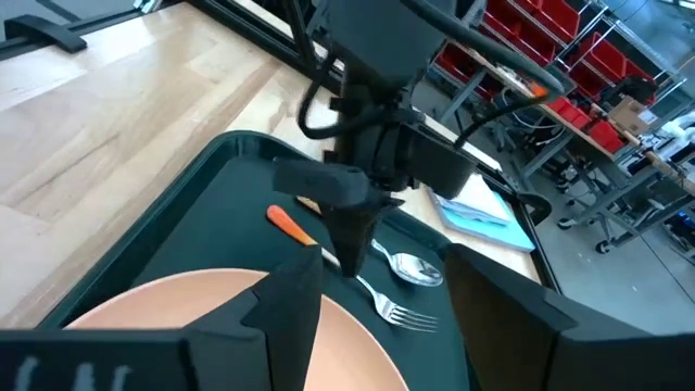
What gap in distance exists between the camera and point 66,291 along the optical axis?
0.216m

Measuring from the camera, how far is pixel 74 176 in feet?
0.879

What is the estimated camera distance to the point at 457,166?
0.240m

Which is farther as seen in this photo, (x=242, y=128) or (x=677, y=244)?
(x=677, y=244)

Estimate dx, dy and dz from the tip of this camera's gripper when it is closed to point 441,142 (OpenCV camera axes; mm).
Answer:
(55, -57, 136)

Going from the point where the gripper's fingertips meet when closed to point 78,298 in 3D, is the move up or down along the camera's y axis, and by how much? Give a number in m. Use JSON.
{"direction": "down", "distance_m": 0.038}

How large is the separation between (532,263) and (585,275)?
282.1 centimetres

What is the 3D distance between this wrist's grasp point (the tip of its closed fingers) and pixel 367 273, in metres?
0.266

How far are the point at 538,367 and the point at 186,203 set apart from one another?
29.4 cm

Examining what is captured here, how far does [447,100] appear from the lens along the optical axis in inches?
148.43

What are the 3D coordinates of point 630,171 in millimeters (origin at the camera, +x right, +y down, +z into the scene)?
(2608, -254, 3212)

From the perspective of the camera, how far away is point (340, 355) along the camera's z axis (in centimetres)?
27.9

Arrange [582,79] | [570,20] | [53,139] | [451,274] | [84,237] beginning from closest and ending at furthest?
[451,274]
[84,237]
[53,139]
[570,20]
[582,79]

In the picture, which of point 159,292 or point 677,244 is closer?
point 159,292

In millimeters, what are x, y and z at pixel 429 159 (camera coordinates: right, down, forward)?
(57, -27, 245)

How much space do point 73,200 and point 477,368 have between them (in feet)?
0.958

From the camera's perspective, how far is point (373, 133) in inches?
9.75

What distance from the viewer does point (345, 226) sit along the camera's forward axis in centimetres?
27.6

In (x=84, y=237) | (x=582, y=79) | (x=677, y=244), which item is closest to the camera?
(x=84, y=237)

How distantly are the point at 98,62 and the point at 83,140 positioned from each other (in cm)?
12.5

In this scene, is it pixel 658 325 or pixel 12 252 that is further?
pixel 658 325

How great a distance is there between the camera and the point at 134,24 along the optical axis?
0.444 meters

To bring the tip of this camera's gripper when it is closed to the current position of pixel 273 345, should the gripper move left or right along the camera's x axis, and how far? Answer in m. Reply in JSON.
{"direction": "left", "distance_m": 0.023}

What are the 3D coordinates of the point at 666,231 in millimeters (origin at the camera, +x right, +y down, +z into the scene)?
(4281, 449, 4680)

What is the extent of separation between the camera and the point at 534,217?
2.410ft

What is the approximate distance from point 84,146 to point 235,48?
1.041 feet

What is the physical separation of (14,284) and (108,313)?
70 millimetres
